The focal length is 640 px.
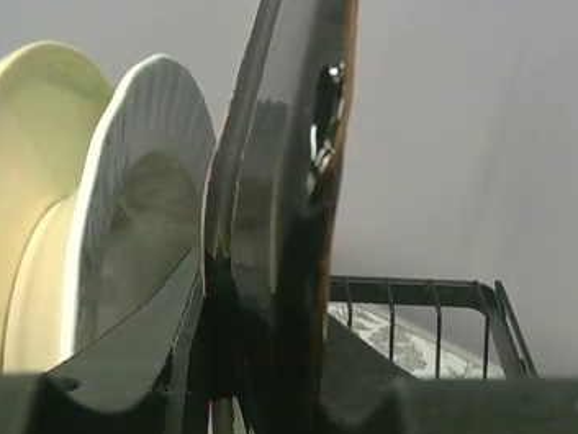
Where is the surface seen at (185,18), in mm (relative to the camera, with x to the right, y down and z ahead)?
(-84, -162, 513)

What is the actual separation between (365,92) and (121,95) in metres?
0.461

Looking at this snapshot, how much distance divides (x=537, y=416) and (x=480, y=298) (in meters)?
0.310

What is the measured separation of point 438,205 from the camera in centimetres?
61.1

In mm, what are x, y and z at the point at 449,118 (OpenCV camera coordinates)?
(138, -85, 562)

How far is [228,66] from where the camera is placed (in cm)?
58.2

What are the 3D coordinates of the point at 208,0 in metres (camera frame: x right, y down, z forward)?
(-0.068, -0.182, 0.529)

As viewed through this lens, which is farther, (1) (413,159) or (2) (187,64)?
(1) (413,159)

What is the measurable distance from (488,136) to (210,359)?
0.479 m

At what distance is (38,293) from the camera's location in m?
0.170

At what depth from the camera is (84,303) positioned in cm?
13.5

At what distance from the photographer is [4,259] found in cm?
16.6

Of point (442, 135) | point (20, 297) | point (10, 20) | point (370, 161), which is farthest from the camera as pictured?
point (370, 161)

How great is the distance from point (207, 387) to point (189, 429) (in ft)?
0.083

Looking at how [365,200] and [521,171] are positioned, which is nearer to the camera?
[521,171]

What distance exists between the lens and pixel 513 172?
0.549 m

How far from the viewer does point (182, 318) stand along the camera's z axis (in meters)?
0.100

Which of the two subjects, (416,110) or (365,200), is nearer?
(416,110)

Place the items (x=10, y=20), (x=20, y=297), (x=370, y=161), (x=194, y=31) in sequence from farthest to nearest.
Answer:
(x=370, y=161) > (x=194, y=31) > (x=10, y=20) > (x=20, y=297)

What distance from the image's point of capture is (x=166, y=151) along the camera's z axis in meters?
0.216

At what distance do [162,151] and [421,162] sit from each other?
41.9cm

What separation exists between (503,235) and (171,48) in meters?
0.331

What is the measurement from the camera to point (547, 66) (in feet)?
1.615
